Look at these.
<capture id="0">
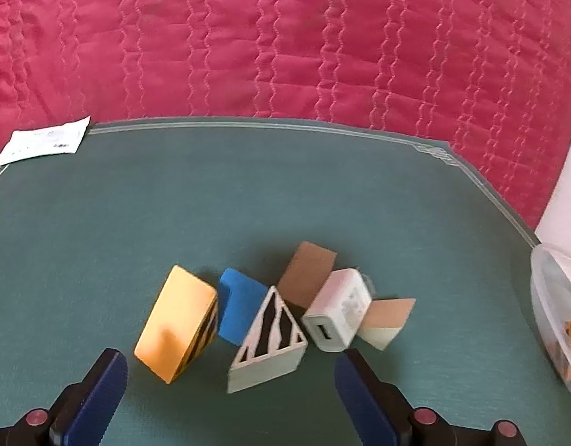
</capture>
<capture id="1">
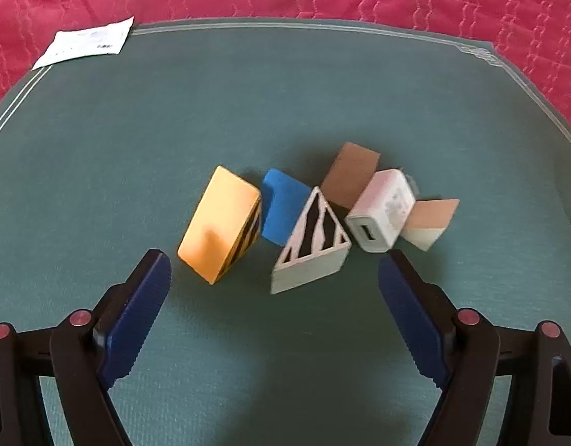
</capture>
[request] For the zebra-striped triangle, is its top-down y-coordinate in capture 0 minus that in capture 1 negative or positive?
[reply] positive
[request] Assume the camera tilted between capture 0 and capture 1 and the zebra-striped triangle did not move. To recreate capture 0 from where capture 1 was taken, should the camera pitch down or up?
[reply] up
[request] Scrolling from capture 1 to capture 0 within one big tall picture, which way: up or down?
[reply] up
